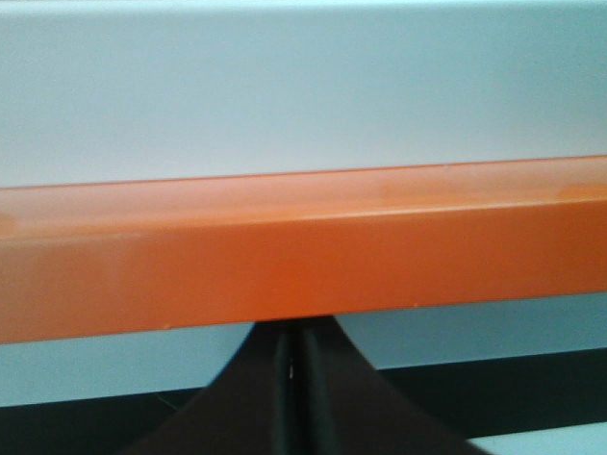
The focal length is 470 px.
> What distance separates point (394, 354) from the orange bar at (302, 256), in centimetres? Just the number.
10.0
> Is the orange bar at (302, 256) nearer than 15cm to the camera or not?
Yep.
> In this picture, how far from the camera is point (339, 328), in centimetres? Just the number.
9.7
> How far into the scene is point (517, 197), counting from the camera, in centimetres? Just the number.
9.5
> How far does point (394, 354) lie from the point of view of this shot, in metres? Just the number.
0.175
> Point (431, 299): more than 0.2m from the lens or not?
Nope.
